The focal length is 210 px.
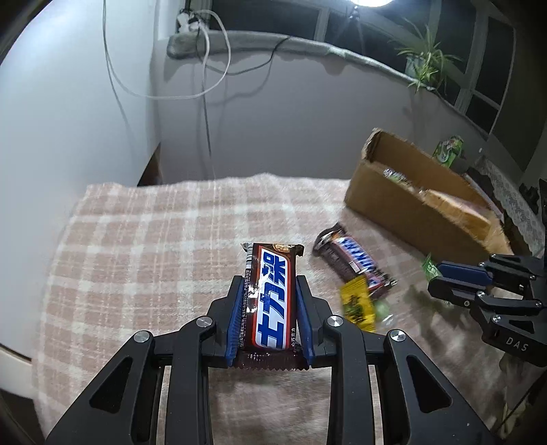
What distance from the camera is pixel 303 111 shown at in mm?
540

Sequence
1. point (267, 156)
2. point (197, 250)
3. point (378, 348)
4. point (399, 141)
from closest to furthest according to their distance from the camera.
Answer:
point (378, 348) → point (197, 250) → point (399, 141) → point (267, 156)

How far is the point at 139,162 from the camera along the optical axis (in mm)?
402

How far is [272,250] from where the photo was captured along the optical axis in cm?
11.4

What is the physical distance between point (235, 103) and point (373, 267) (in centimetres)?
53.7

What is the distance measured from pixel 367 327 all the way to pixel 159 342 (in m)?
0.123

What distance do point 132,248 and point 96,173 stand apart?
0.615ft

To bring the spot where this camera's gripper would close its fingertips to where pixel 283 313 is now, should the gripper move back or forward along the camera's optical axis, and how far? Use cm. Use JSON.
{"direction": "back", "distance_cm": 4.0}

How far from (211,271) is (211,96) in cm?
51.1

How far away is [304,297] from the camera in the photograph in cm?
9.3

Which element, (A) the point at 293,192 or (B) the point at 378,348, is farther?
(A) the point at 293,192

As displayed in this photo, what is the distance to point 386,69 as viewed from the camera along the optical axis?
43.5cm

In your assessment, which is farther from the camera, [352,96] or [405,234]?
[352,96]

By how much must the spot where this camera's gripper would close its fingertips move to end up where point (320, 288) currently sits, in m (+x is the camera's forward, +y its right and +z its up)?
(0.027, 0.040, -0.013)

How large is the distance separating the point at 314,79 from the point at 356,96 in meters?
0.148

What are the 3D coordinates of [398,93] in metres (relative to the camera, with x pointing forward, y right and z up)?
(0.498, 0.429, 0.446)

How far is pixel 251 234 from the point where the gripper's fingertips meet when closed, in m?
0.062

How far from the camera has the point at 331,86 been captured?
486mm

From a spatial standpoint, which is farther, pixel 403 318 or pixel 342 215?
pixel 342 215

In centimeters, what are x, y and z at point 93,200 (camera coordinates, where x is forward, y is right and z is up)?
(17.7, -20.2, 3.1)

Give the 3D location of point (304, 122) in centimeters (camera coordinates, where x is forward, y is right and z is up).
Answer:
(56.8, 10.4, 31.5)

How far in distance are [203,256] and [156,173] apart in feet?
1.872

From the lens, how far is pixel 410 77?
0.453 m

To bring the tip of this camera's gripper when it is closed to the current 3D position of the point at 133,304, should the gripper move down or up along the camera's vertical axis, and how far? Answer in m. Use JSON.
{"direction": "down", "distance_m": 0.022}

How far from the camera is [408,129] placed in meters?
0.606

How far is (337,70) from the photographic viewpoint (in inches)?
17.65

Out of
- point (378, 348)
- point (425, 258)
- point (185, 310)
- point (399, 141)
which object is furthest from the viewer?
point (399, 141)
